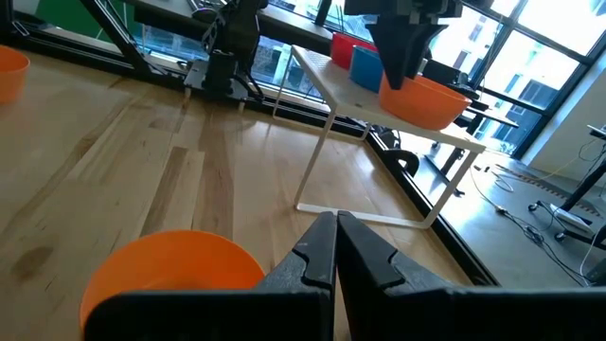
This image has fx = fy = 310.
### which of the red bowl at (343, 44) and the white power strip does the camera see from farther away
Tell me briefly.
The farther one is the white power strip.

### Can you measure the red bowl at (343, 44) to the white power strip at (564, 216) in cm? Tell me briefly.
Estimated: 320.2 cm.

